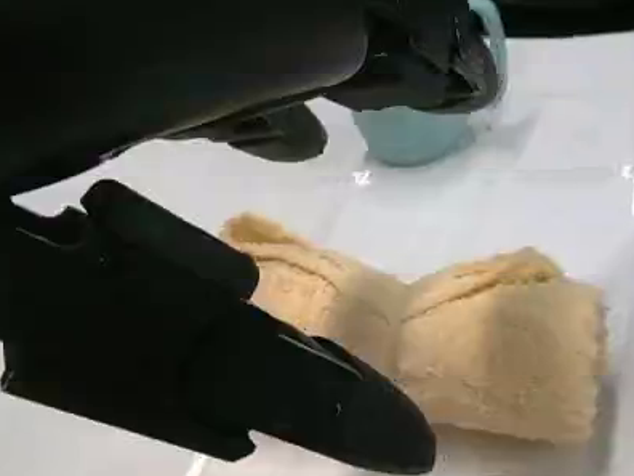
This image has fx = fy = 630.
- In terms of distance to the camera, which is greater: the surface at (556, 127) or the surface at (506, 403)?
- Of the surface at (556, 127) and the surface at (506, 403), the more remote from the camera is the surface at (556, 127).
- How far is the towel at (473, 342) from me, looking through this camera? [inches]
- In camera coordinates, the towel at (473, 342) has a depth of 8.9 inches.
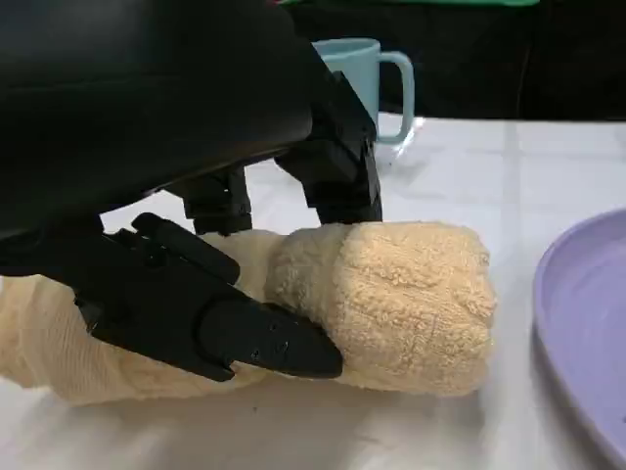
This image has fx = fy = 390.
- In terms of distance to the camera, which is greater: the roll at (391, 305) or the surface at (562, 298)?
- Of the roll at (391, 305) and the surface at (562, 298), the more remote from the camera is the surface at (562, 298).
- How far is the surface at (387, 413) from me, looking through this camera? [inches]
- In camera coordinates, the surface at (387, 413) has a depth of 5.9 inches.
